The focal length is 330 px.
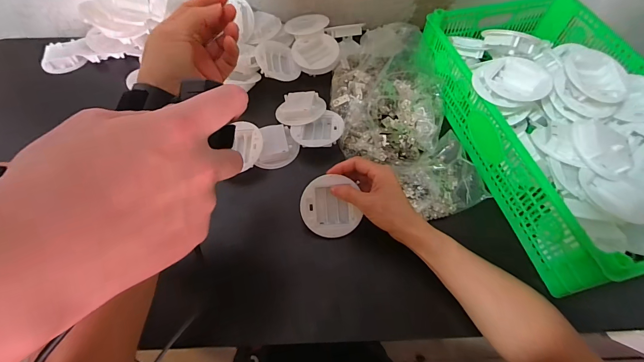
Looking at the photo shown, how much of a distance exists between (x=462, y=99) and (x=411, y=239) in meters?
0.272

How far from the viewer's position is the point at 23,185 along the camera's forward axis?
0.464ft

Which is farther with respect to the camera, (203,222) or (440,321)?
(440,321)

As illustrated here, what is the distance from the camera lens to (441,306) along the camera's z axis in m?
0.426

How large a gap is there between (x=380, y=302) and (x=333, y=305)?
0.210 feet

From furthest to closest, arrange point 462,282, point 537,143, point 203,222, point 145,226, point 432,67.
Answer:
point 432,67 → point 537,143 → point 462,282 → point 203,222 → point 145,226

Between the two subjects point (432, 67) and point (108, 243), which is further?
point (432, 67)

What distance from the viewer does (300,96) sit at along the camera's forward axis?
55.4cm

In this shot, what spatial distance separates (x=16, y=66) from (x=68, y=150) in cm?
71.8

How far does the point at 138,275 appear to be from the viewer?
17.4cm

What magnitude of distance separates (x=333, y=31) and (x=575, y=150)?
449 mm

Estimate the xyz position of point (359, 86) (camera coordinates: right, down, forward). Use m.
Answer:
(0.065, -0.166, 0.571)

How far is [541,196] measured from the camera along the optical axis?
418 millimetres

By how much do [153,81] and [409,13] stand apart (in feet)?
1.893

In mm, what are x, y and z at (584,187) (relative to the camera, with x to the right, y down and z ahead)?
(321, 8, 399)

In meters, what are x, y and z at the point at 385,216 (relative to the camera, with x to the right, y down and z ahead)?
(0.079, 0.044, 0.408)

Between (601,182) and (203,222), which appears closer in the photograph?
(203,222)

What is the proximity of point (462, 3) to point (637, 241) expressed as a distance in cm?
51.0

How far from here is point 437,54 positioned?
56.9cm

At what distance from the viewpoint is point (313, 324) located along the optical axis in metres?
0.414

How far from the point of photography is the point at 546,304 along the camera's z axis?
1.198 feet

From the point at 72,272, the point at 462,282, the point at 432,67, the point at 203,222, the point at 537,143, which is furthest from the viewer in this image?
the point at 432,67

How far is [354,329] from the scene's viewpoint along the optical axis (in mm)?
405
